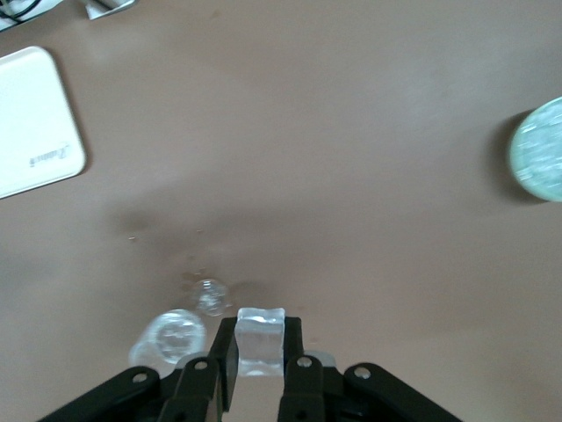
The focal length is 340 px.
From the viewpoint of this photo, point column 275, row 136 is 533 mm away.
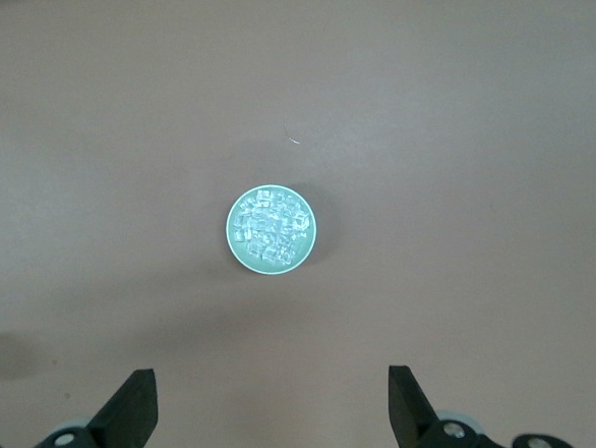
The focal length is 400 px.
From the viewpoint of this photo, point column 548, row 138 is 625 mm away.
